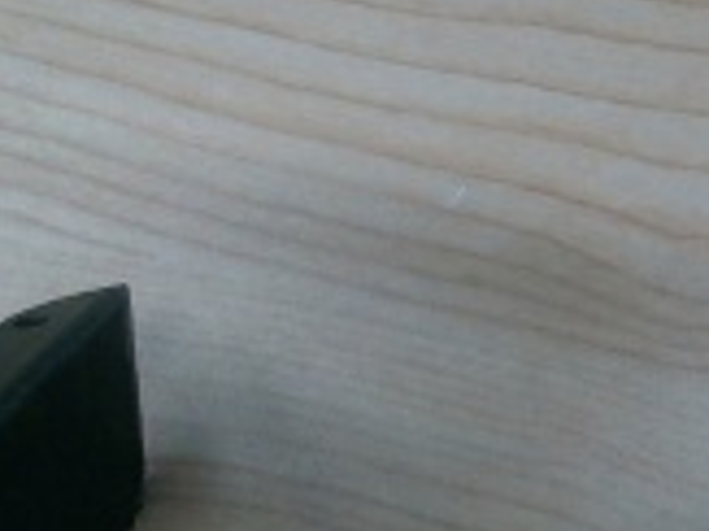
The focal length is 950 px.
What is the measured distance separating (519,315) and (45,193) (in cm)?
6.2

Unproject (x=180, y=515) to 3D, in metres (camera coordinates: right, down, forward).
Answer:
(-0.018, 0.027, 0.102)

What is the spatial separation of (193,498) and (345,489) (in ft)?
0.054

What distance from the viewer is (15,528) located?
0.230 feet

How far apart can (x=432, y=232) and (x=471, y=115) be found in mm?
19

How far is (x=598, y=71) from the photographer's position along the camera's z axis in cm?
12.6

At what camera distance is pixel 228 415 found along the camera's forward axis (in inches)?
4.21

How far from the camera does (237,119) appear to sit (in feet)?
0.416

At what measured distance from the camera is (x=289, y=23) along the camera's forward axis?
13.4 cm

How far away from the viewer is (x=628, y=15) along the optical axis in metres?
0.131

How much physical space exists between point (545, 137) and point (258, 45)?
0.042 metres

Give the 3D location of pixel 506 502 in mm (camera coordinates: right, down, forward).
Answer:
(16, 25, 100)

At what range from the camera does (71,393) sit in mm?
79

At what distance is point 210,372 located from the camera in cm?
11.0

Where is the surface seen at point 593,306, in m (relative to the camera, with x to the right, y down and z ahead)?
(0.028, 0.005, 0.109)

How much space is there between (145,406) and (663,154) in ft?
0.232

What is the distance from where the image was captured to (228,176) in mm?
123

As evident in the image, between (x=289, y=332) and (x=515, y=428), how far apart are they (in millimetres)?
28
